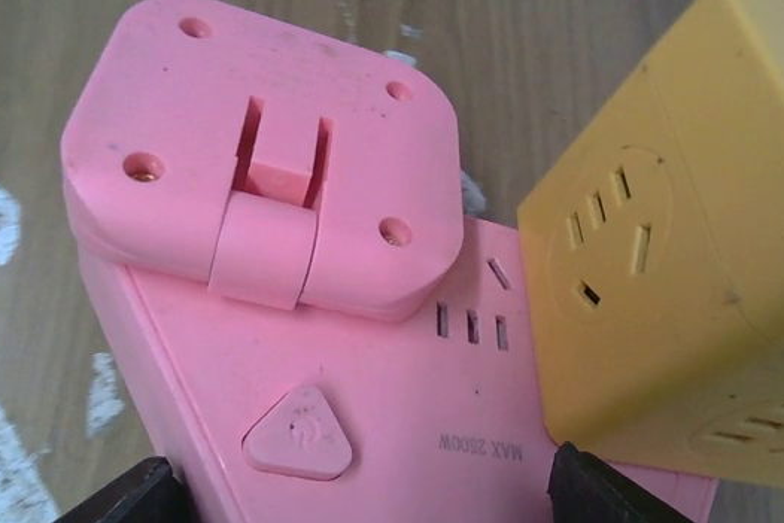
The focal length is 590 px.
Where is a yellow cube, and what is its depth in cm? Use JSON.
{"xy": [680, 233], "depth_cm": 8.1}
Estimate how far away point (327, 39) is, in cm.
11.4
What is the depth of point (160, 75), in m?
0.096
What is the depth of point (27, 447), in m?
0.125
